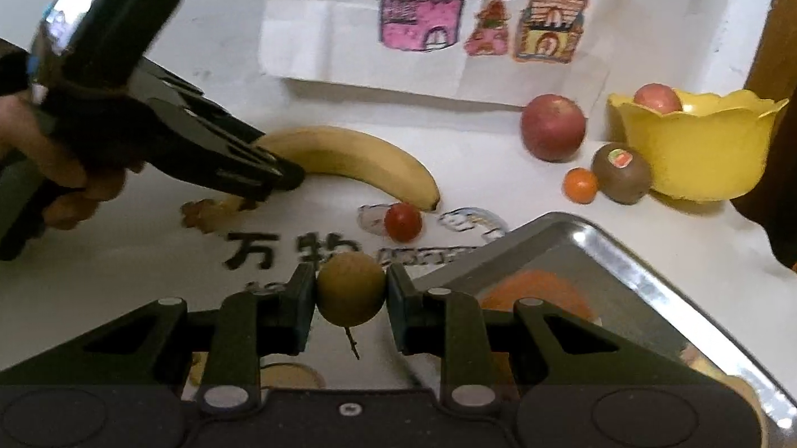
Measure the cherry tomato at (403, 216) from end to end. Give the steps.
Actual size ≈ 2.6 cm
Endpoints: (403, 202), (403, 242)
Apparent size = 242 - 202 = 40 px
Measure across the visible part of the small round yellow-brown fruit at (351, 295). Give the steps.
Actual size ≈ 2.4 cm
Endpoints: (351, 251), (351, 327)
Apparent size = 327 - 251 = 76 px
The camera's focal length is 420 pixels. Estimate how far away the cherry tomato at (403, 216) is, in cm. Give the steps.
Distance from the camera = focal length * actual size / apparent size = 420 * 2.6 / 40 = 27.3 cm
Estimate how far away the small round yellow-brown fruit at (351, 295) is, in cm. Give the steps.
Distance from the camera = focal length * actual size / apparent size = 420 * 2.4 / 76 = 13.3 cm
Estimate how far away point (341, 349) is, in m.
0.206
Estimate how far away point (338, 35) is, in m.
0.350
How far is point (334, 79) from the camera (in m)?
0.361
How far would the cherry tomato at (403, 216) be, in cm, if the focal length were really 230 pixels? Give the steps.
Distance from the camera = focal length * actual size / apparent size = 230 * 2.6 / 40 = 14.9 cm
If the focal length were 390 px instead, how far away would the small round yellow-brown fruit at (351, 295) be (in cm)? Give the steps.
Distance from the camera = focal length * actual size / apparent size = 390 * 2.4 / 76 = 12.3 cm
